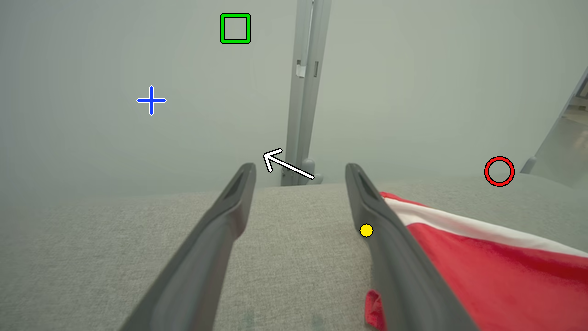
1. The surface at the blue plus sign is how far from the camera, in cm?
46 cm.
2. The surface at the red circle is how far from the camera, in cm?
85 cm.
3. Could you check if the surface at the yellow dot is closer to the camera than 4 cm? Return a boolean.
False
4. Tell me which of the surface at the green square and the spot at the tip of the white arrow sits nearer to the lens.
The surface at the green square.
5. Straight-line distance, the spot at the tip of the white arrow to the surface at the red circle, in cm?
91 cm.
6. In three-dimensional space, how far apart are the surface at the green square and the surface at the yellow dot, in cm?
47 cm.
